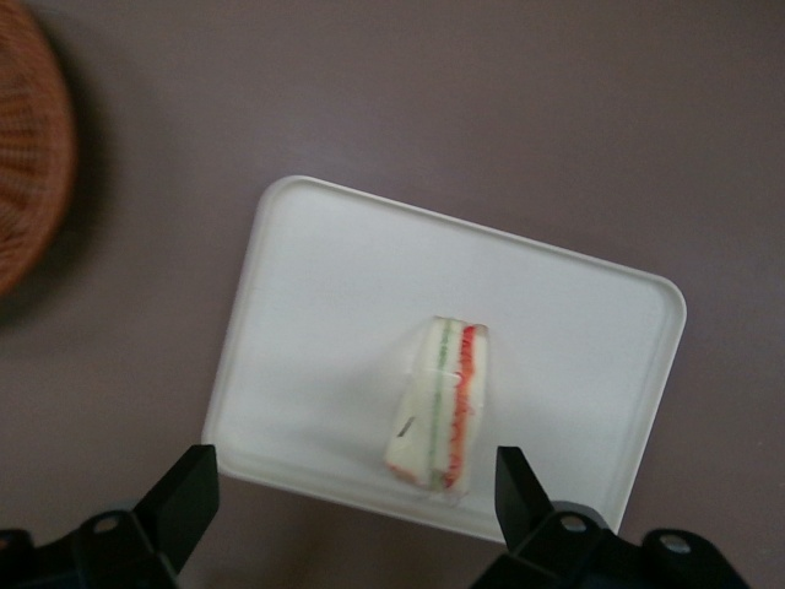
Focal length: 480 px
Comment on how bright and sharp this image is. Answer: The image is dimly lit and slightly soft, with muted colours.
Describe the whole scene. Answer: A white rectangular tray with rounded corners sits at an angle on a plain brownish-grey surface, holding a wrapped white sandwich with green and red filling. Part of a round, brown woven item shows at the upper left. Two black gripper fingers reach in from the bottom edge.
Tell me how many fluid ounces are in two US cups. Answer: Two US cups hold 16 US fluid ounces.
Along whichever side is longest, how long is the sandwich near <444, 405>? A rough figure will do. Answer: Roughly 14 centimetres at its longest.
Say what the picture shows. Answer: A wrapped sandwich lies on a white rectangular tray between two black gripper fingers, with part of a wicker item at the left edge.
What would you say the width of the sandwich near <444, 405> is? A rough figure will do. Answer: 7 centimetres or so.
